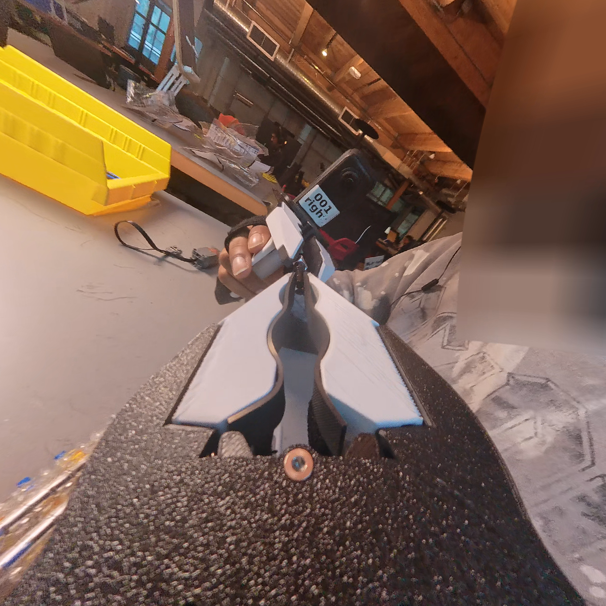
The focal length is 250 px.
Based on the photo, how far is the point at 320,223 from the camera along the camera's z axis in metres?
0.30

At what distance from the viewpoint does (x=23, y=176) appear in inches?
12.11

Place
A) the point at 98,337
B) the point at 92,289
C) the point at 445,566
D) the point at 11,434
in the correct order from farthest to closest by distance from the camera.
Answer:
the point at 92,289 > the point at 98,337 > the point at 11,434 > the point at 445,566

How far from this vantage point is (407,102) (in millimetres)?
3626

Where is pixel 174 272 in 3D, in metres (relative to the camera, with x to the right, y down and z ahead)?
(-0.178, -0.042, 0.352)

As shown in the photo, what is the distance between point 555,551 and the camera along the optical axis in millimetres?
160

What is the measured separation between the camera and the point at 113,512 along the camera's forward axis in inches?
1.87

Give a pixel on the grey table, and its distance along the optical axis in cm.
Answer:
(82,328), 21.4 cm

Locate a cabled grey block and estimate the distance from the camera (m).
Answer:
[203,257], 0.384 m

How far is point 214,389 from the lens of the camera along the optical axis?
72mm

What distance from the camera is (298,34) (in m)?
4.93

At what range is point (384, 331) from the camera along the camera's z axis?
0.307 ft

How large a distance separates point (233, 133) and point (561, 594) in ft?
2.47

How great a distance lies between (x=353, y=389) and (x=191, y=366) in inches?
1.95

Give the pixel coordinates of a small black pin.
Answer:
[299, 269]

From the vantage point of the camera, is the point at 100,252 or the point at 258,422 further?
the point at 100,252

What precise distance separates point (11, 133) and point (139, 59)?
5713 mm

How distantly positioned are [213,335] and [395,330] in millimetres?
299

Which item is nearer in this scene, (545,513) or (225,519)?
(225,519)

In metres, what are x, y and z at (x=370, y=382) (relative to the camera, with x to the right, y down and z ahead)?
(0.020, 0.023, 0.074)
